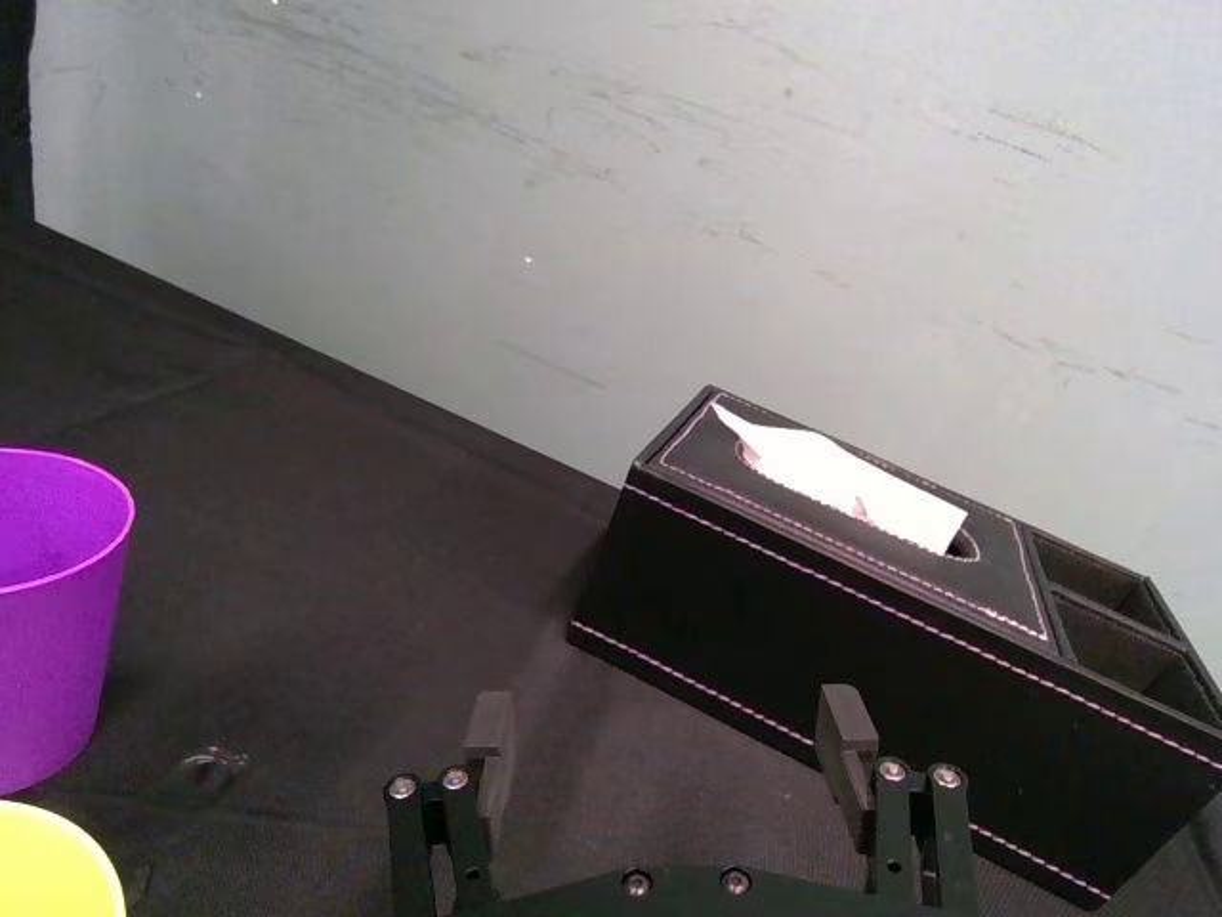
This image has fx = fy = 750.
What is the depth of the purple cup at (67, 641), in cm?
22.1
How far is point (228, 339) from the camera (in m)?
0.483
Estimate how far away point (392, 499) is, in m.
0.389
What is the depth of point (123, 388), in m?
0.400
